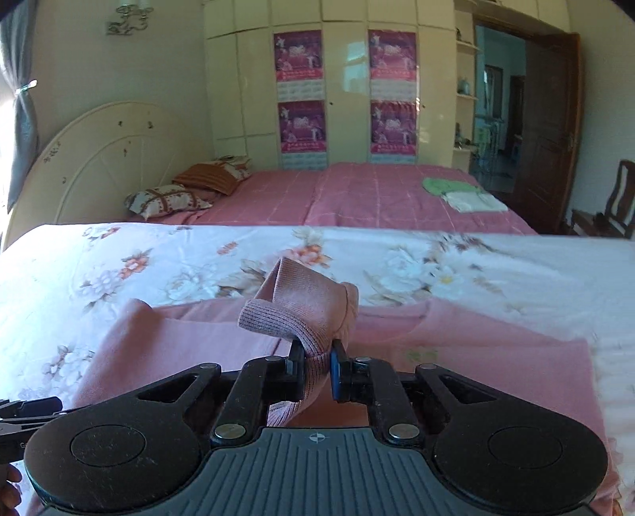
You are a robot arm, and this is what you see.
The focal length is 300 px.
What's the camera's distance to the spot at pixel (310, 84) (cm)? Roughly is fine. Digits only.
202
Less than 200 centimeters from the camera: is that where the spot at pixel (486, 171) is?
no
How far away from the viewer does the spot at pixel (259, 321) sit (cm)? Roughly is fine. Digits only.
15
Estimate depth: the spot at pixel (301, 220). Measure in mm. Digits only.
1222
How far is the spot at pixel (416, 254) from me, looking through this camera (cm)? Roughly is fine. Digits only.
41
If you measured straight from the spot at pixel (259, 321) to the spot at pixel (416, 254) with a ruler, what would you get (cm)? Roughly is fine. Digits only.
32
